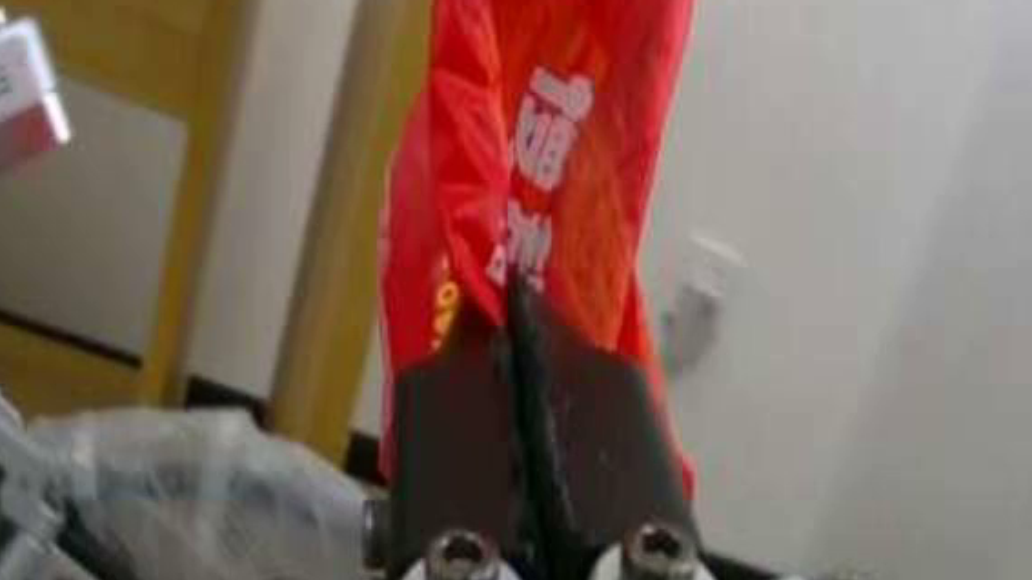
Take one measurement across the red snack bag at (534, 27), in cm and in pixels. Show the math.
Physical size ≈ 3.9 cm
Edge pixels: (433, 13), (681, 49)
Size in the image = sqrt((681 - 433)^2 + (49 - 13)^2) = 251 px
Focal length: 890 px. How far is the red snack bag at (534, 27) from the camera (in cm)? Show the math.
Depth = focal length * physical size / size in the image = 890 * 3.9 / 251 = 13.8 cm
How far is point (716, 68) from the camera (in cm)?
118.9
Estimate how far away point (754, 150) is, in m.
1.220
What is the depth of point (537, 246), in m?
0.143
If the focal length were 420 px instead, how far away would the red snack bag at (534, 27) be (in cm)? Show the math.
Depth = focal length * physical size / size in the image = 420 * 3.9 / 251 = 6.5 cm
